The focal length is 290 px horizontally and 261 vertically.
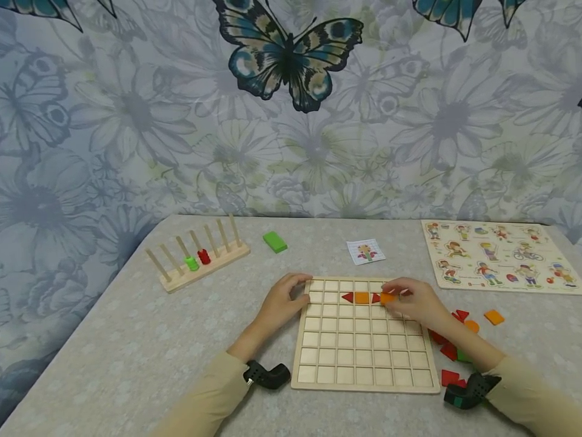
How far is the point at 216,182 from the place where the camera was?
2.282 feet

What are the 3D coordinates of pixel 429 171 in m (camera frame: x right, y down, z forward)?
(0.298, -0.113, 0.594)

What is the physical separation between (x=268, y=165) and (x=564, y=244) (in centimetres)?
69.9

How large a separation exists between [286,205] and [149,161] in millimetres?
315

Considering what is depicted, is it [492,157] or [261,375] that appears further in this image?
[492,157]

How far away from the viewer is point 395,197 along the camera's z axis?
67.1 cm

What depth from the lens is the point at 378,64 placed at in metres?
0.47

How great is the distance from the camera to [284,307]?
1.637 ft

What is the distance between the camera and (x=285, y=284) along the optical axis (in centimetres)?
52.9

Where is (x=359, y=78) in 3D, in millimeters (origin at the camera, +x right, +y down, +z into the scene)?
(121, -274, 497)

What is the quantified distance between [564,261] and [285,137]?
659mm

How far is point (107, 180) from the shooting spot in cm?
65.3

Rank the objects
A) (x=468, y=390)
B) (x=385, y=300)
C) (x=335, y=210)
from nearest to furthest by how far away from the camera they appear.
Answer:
(x=468, y=390), (x=385, y=300), (x=335, y=210)

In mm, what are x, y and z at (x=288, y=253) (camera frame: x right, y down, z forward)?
(-3, 86, 651)

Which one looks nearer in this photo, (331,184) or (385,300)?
(385,300)

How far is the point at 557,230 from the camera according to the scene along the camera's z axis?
612 millimetres

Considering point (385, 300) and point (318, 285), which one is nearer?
point (385, 300)

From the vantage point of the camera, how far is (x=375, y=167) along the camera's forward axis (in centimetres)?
61.4

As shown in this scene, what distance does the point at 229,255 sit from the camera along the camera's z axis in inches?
25.77

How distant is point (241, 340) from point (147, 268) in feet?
1.02

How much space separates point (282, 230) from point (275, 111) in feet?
0.97

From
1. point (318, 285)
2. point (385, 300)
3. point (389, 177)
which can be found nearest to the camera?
point (385, 300)

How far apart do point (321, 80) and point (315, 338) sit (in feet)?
1.62
